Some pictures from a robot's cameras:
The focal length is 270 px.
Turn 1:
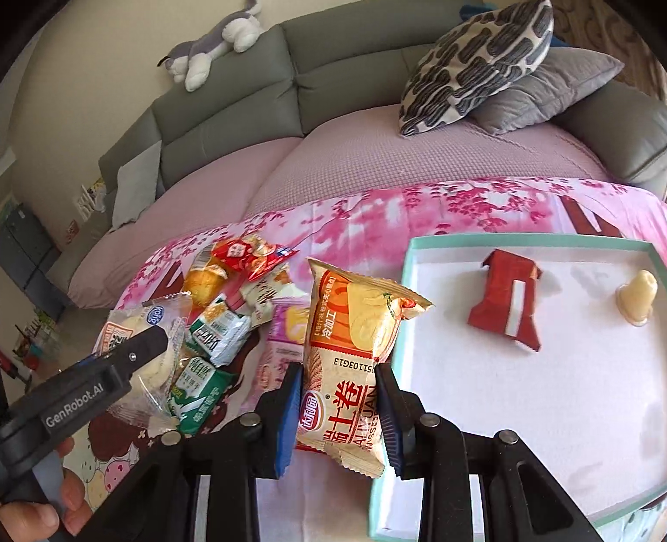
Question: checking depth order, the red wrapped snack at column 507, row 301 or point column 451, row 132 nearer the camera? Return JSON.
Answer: {"estimate": "red wrapped snack at column 507, row 301"}

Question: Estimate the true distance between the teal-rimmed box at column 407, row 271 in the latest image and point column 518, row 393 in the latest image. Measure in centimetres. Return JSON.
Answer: {"estimate_cm": 12.8}

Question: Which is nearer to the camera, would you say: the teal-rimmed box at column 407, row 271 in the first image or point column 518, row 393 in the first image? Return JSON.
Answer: {"estimate": "point column 518, row 393 in the first image"}

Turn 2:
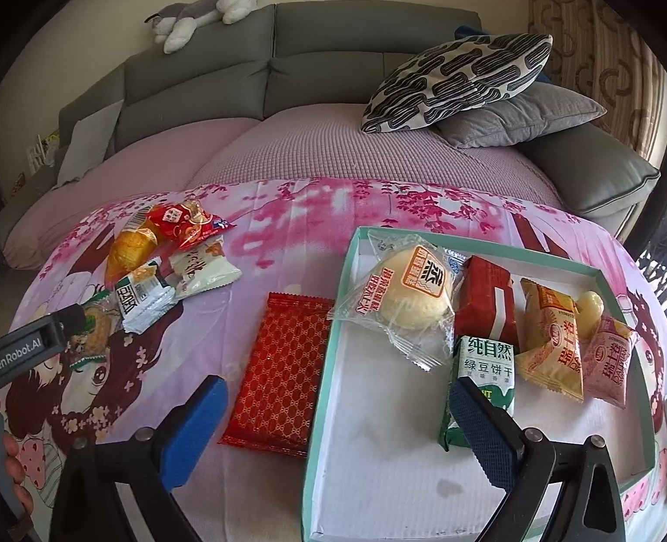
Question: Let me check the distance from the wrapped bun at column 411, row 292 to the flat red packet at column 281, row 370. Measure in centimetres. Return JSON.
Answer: {"estimate_cm": 9.5}

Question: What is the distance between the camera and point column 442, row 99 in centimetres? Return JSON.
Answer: {"estimate_cm": 37.7}

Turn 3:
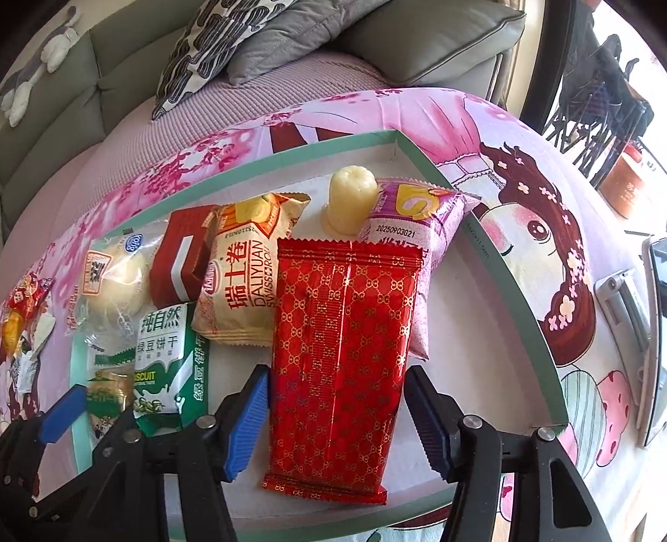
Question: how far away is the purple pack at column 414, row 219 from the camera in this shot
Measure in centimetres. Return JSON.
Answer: {"estimate_cm": 12.0}

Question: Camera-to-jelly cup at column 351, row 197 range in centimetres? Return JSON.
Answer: {"estimate_cm": 15.2}

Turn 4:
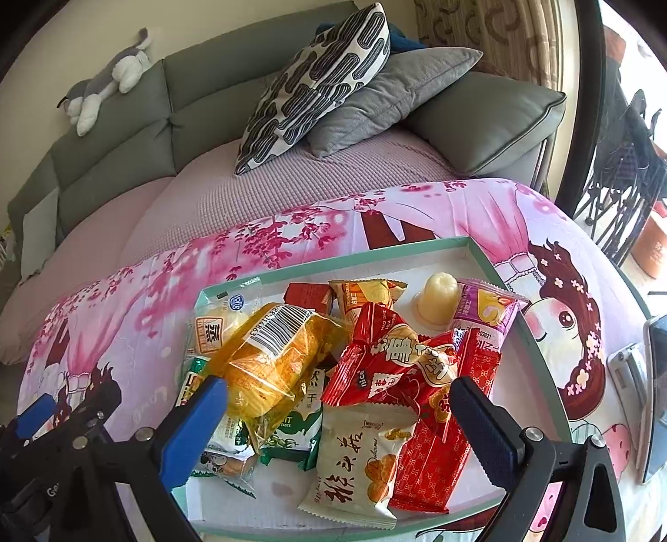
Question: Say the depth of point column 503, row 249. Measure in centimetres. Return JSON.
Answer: {"estimate_cm": 26.5}

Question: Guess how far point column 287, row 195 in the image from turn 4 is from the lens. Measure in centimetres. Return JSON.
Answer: {"estimate_cm": 42.7}

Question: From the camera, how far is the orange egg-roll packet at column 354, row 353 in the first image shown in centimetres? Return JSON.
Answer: {"estimate_cm": 10.5}

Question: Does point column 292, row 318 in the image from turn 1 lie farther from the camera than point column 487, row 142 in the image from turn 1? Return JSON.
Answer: {"estimate": false}

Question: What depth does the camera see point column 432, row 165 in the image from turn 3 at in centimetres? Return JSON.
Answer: {"estimate_cm": 16.7}

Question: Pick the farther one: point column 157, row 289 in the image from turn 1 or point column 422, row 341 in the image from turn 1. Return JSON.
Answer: {"estimate": "point column 157, row 289 in the image from turn 1"}

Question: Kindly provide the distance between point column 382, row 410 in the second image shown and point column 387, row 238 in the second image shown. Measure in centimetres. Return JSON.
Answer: {"estimate_cm": 12.5}

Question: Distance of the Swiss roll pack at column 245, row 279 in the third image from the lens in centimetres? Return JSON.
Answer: {"estimate_cm": 11.7}

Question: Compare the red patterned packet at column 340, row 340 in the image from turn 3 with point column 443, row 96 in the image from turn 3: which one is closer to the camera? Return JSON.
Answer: {"estimate": "red patterned packet at column 340, row 340 in the image from turn 3"}

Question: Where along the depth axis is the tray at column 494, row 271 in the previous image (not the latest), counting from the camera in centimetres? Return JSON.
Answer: {"estimate_cm": 13.0}

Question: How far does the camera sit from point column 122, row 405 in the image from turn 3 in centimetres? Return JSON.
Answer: {"estimate_cm": 10.7}

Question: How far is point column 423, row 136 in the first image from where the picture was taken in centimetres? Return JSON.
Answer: {"estimate_cm": 42.6}

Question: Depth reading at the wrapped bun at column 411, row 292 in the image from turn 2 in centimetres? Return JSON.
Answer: {"estimate_cm": 15.2}

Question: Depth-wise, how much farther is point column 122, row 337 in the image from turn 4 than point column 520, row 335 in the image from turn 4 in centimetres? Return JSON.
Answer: {"estimate_cm": 9.6}

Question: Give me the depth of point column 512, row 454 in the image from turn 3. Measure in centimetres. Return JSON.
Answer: {"estimate_cm": 5.4}

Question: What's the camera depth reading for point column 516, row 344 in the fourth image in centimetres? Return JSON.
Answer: {"estimate_cm": 18.0}

